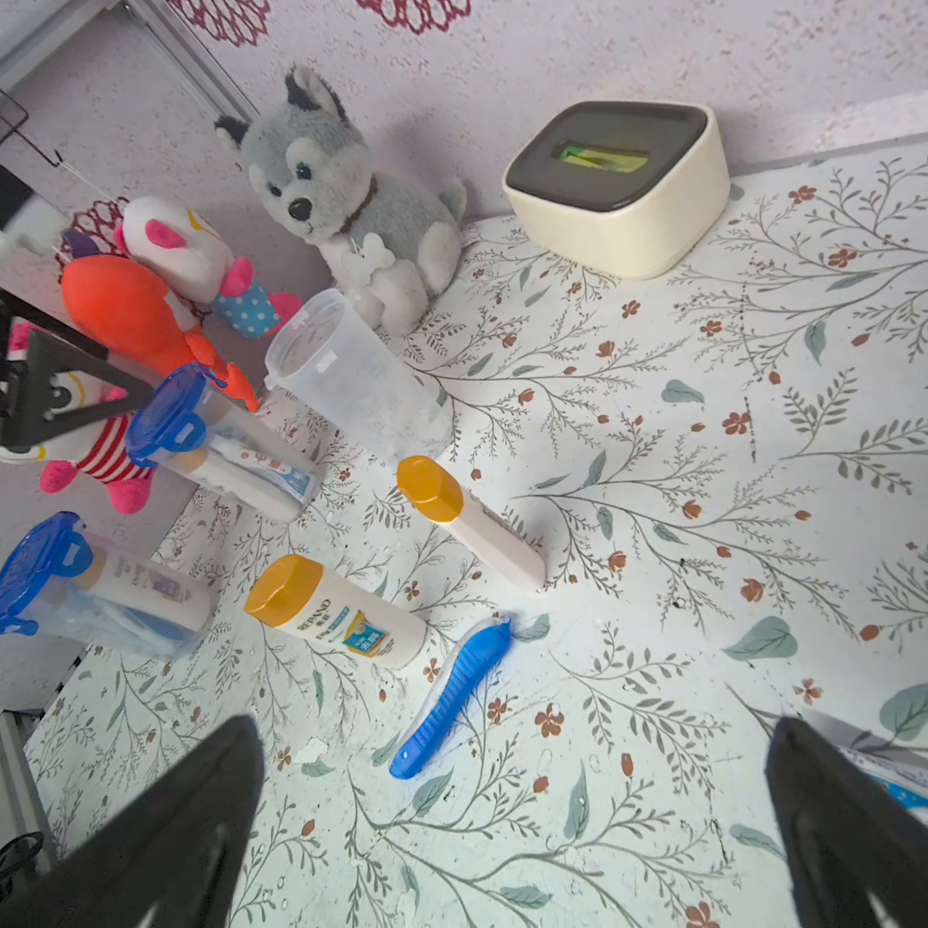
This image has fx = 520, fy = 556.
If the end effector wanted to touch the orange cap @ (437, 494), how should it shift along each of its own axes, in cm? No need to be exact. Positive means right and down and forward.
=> [-4, 4, 16]
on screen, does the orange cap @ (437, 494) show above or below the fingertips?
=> above
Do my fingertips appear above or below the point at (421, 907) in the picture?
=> above
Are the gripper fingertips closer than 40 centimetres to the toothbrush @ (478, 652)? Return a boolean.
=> true
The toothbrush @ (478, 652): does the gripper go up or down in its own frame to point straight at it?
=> down
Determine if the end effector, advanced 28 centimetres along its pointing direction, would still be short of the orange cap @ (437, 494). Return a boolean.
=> false
